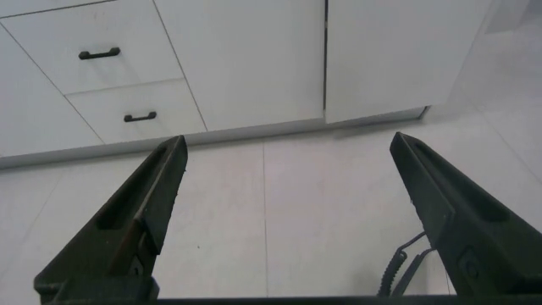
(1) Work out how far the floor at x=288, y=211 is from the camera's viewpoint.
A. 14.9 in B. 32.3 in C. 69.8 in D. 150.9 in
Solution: B
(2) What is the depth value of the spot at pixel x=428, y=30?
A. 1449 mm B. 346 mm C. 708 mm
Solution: C
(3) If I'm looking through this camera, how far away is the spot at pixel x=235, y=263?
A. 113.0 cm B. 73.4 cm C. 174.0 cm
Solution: B
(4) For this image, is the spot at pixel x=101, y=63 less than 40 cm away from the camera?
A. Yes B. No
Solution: B
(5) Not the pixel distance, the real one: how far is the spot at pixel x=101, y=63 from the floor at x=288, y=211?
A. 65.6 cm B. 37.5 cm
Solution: A
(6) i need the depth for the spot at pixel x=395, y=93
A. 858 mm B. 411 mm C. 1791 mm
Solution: A
